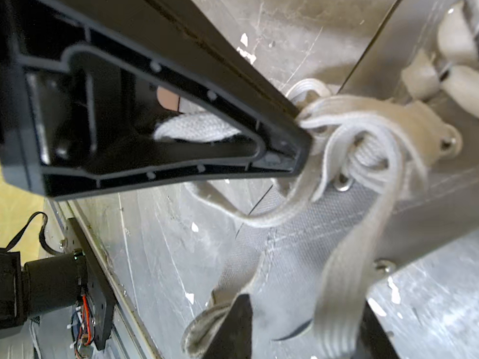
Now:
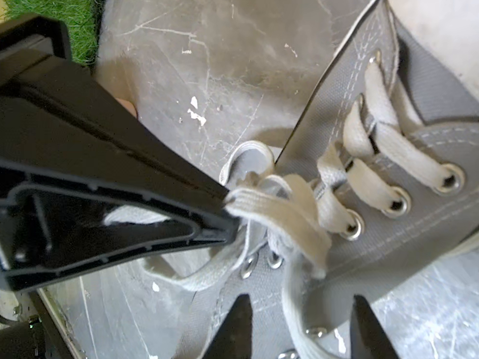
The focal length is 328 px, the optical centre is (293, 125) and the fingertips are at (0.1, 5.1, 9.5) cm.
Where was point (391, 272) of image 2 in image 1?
out of view
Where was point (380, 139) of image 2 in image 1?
out of view
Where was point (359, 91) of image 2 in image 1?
out of view
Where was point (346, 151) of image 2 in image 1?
[443, 57]
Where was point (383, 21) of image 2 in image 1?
out of view
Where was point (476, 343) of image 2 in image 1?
out of view
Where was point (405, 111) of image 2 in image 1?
out of view
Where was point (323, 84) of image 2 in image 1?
out of view
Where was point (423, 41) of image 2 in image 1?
out of view
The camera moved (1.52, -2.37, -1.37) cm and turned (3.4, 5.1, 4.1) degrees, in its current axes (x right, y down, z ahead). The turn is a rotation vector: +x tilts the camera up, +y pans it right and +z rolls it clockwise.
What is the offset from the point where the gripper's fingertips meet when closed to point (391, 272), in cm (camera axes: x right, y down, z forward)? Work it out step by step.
In image 1: out of view, so can't triangulate
Depth ≈ 11.1 cm
Right of the camera ≈ 3.3 cm
Down from the camera ≈ 4.7 cm
Offset = (right, down, depth) - fingertips = (3.3, 4.7, 11.1) - (0.1, 5.1, 9.5) = (3.2, -0.4, 1.6) cm
Would closing now pinch that exact spot? no
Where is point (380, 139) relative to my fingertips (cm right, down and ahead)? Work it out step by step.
In image 1: out of view, so can't triangulate
Depth ≈ 10.7 cm
Right of the camera = (x - centre x) * depth / focal length = (380 - 293) * 10.7 / 328 = 2.8 cm
Down from the camera = (y - centre y) * depth / focal length = (139 - 125) * 10.7 / 328 = 0.5 cm
Offset = (right, down, depth) - fingertips = (2.8, 0.5, 10.7) - (0.1, 5.1, 9.5) = (2.7, -4.6, 1.2) cm
Would closing now pinch that exact spot? no
